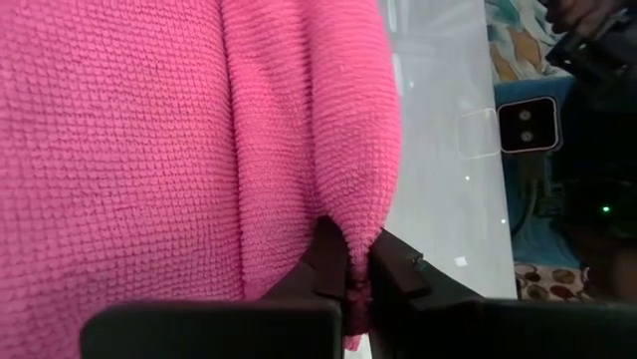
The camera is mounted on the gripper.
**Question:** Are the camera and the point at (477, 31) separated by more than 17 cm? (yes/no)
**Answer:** yes

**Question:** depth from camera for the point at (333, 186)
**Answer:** 9.8 cm

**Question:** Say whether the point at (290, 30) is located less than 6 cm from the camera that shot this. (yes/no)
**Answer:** no

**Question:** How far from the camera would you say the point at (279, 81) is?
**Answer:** 11.1 cm

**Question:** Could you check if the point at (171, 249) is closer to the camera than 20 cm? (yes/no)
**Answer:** yes

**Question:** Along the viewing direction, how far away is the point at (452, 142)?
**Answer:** 20.0 cm

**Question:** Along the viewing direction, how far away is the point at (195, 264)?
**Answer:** 10.5 cm

